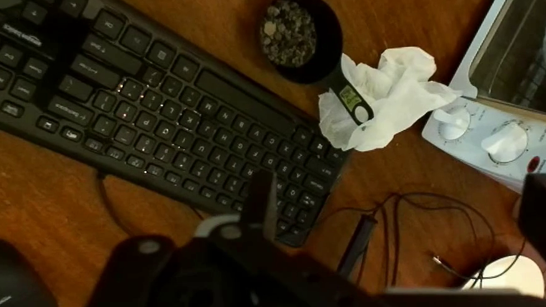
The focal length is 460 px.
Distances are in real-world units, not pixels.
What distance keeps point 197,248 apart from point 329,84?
1.145 feet

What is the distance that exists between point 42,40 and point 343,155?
0.999 feet

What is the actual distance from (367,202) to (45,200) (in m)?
0.34

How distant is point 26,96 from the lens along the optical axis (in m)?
0.37

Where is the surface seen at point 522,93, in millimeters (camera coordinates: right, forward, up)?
(280, 491, 67)

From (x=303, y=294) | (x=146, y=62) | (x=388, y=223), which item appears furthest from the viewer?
(x=388, y=223)

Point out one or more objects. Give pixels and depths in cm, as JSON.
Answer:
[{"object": "black scoop", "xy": [301, 38], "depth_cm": 45.6}, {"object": "keyboard", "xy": [175, 119], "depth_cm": 42.2}]

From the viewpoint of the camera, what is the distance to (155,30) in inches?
15.79

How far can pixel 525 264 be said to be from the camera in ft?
2.21

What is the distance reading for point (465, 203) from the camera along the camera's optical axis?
0.60 m

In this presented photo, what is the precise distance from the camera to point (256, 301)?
10.1 cm

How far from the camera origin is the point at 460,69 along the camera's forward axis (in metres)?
0.51

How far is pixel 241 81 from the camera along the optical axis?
441mm

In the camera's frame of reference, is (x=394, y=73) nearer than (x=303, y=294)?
No

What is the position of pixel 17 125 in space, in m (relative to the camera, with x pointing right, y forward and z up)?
(-0.200, 0.377, 0.022)

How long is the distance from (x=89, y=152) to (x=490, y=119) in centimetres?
38.3

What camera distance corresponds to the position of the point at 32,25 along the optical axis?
0.36 metres
